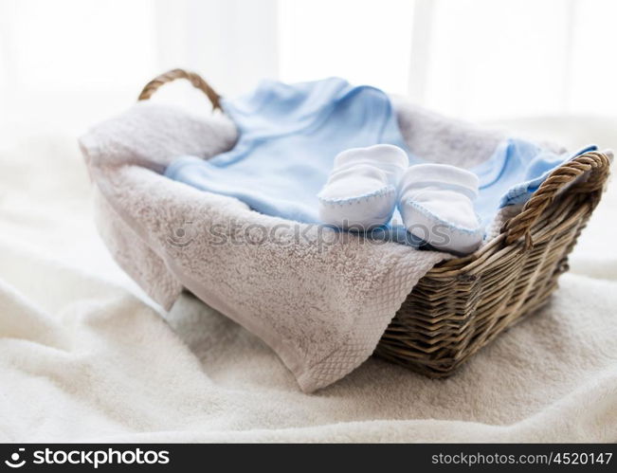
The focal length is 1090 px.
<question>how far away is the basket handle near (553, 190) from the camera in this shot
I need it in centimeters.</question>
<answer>Around 74.9cm</answer>
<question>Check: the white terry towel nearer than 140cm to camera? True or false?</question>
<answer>True</answer>
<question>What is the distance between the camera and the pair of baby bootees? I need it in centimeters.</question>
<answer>Around 77.7cm</answer>
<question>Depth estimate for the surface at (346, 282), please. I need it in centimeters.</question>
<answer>Around 76.5cm</answer>
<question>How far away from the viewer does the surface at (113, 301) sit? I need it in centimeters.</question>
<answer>Around 89.9cm</answer>
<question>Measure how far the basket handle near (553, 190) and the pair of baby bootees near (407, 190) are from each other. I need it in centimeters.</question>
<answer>Around 10.2cm</answer>
